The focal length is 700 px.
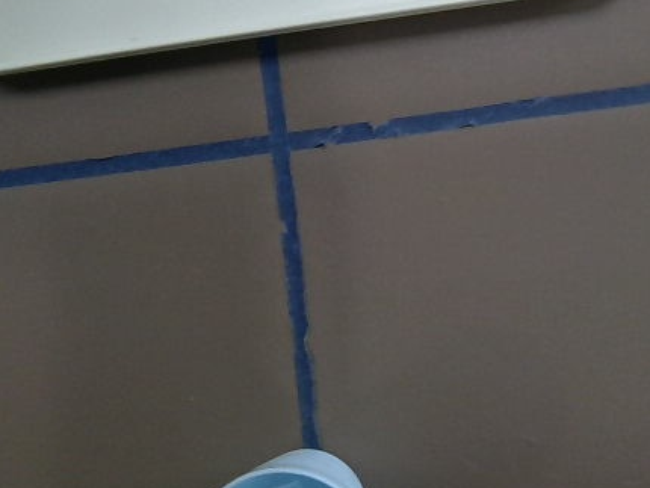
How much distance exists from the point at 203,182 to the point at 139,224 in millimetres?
40

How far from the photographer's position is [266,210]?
363 mm

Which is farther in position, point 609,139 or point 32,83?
point 32,83

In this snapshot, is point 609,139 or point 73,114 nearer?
point 609,139

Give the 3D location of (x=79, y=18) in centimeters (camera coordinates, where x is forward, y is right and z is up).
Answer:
(37.8, -13.3, 12.2)

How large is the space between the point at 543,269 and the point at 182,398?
19.5cm

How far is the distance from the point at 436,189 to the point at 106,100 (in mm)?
182

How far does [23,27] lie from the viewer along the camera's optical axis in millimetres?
380

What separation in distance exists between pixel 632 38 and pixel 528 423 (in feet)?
0.659

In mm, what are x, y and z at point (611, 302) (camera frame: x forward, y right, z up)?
(345, 141, -29)

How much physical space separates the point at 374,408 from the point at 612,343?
122 mm

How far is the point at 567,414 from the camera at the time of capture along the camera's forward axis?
1.124ft

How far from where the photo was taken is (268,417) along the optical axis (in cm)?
35.5

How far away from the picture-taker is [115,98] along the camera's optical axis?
0.375m

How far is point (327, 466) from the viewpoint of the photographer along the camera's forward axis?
1.018 feet

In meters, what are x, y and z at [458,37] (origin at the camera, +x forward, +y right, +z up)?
(0.361, 0.069, 0.107)

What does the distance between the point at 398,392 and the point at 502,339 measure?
0.058 metres

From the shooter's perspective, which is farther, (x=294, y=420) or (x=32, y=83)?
(x=32, y=83)

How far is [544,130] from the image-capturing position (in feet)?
1.160

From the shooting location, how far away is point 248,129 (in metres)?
0.367

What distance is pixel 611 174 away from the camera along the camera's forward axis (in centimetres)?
34.9
